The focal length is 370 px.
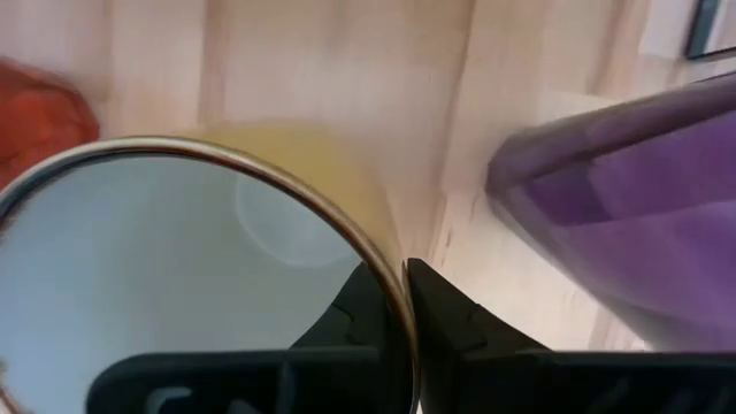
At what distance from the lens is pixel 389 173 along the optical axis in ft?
0.728

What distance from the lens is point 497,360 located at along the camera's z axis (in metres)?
0.052

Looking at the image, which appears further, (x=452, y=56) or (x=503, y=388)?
(x=452, y=56)

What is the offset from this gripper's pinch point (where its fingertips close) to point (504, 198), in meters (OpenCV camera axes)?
(0.064, -0.025, 0.092)

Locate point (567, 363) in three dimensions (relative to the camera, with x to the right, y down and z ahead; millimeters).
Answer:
(20, 15, 37)

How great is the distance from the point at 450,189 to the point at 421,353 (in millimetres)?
151

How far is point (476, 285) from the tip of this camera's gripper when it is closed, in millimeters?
140

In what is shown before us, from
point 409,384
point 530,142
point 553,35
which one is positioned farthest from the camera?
point 553,35

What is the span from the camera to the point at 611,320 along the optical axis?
0.784 feet

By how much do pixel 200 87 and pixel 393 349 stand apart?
19.7 centimetres

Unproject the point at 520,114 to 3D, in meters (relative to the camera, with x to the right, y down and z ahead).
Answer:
(0.090, -0.056, 0.219)

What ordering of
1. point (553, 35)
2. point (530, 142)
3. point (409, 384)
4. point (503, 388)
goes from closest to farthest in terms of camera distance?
point (503, 388) → point (409, 384) → point (530, 142) → point (553, 35)

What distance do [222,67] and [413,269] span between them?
176 millimetres

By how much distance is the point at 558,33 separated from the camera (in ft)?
0.699

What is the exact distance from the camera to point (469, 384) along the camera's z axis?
60mm

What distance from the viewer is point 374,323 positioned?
2.68 inches

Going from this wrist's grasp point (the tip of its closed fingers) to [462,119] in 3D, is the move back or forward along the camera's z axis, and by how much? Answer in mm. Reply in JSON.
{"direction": "forward", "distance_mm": 109}

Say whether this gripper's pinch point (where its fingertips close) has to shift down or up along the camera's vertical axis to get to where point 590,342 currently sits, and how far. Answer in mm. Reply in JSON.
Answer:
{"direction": "down", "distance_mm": 67}

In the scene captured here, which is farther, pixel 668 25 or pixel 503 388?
pixel 668 25

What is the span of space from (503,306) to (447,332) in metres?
0.186

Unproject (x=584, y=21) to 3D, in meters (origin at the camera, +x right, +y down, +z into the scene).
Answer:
(0.125, -0.108, 0.213)

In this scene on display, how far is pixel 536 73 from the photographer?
0.216m

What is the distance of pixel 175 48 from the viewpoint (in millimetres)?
210

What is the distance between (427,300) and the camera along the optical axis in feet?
0.263

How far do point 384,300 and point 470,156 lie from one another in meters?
0.163

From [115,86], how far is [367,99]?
0.144 m
